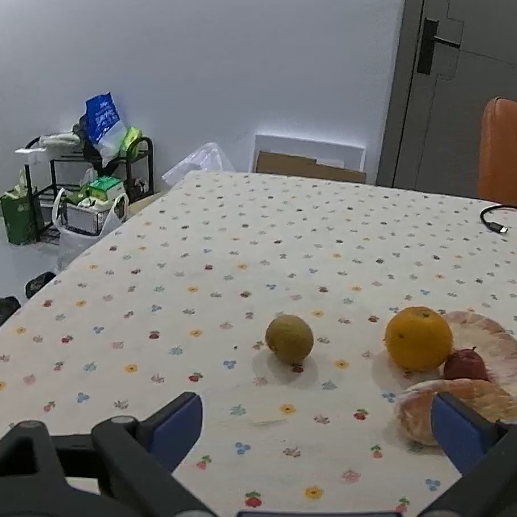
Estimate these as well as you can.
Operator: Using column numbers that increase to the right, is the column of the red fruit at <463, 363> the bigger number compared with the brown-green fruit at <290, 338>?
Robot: yes
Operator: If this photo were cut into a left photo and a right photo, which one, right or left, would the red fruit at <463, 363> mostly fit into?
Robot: right
